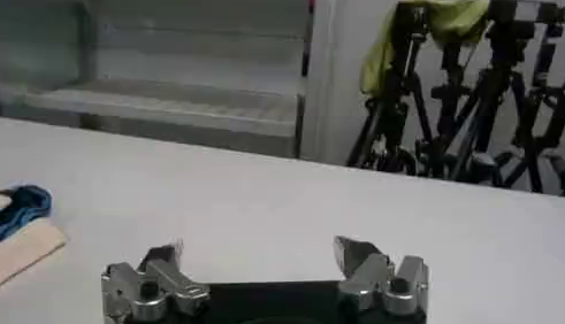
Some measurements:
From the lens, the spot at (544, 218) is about 0.479 meters away.
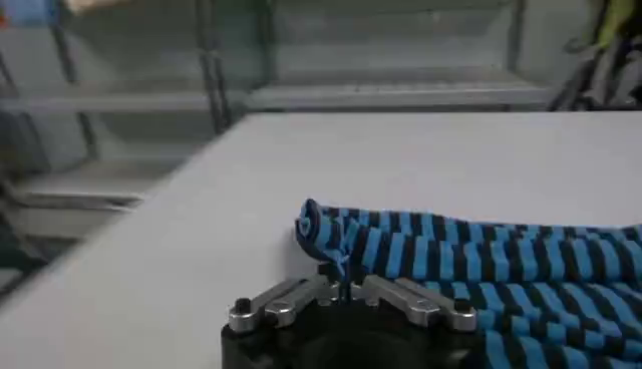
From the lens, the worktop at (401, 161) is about 0.401 meters away.
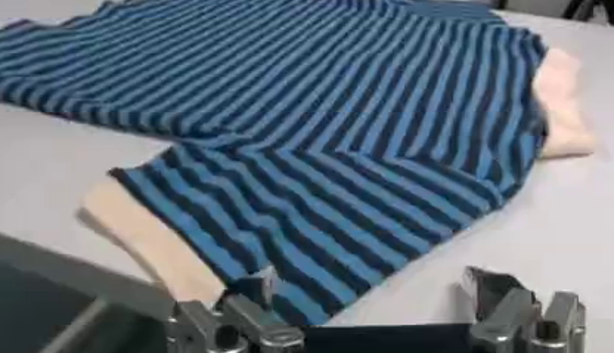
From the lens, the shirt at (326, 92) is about 0.402 meters away.
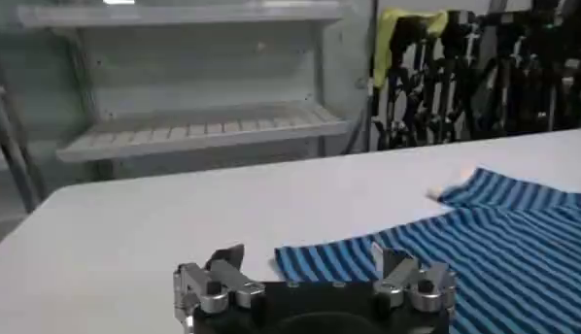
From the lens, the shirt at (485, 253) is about 0.342 meters away.
